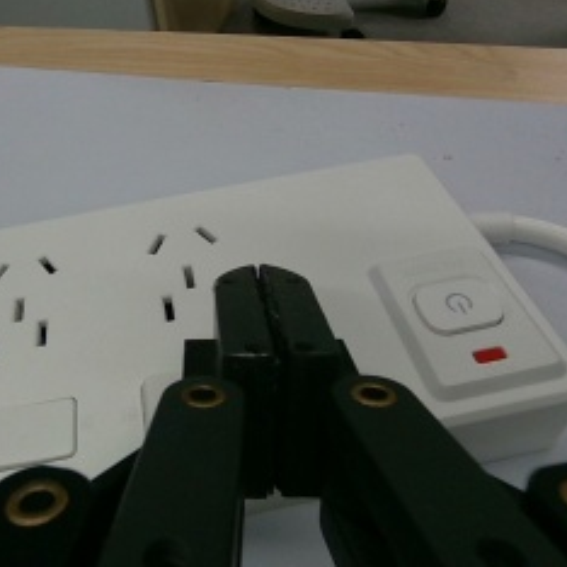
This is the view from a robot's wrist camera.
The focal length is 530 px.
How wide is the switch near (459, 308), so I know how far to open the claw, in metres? Approx. 0.02 m.
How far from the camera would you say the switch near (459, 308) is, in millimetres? Approx. 116 mm.
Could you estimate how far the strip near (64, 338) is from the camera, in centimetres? Approx. 13 cm.
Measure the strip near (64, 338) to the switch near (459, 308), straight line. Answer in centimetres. Approx. 9 cm.
